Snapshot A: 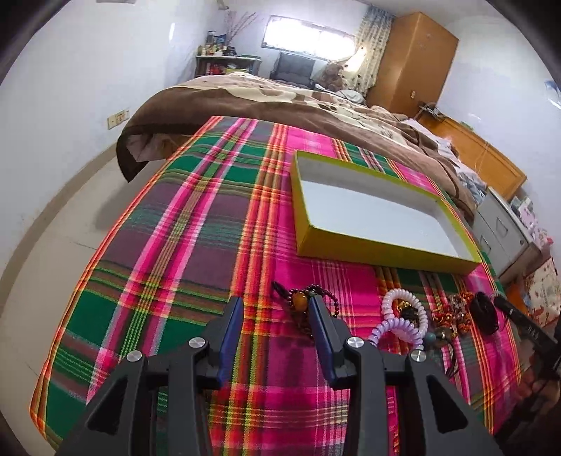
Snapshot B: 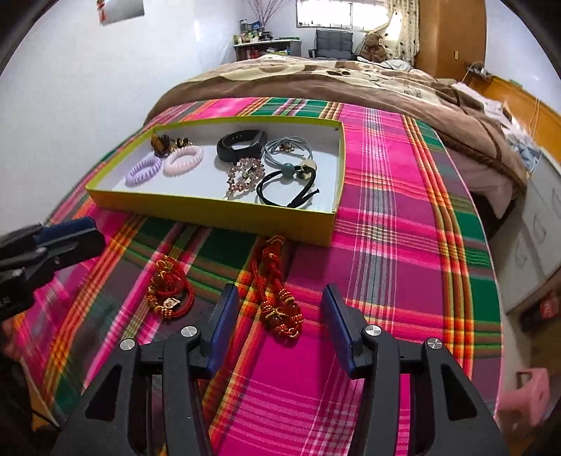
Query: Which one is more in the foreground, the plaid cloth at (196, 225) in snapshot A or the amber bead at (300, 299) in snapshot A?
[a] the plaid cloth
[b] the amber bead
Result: [b] the amber bead
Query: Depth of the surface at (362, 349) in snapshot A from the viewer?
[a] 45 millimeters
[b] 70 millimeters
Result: [b] 70 millimeters
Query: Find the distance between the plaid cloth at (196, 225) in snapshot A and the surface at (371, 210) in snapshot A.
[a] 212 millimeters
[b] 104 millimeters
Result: [a] 212 millimeters
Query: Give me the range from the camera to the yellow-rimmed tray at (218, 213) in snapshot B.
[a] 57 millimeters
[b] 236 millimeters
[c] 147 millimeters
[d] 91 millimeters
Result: [c] 147 millimeters
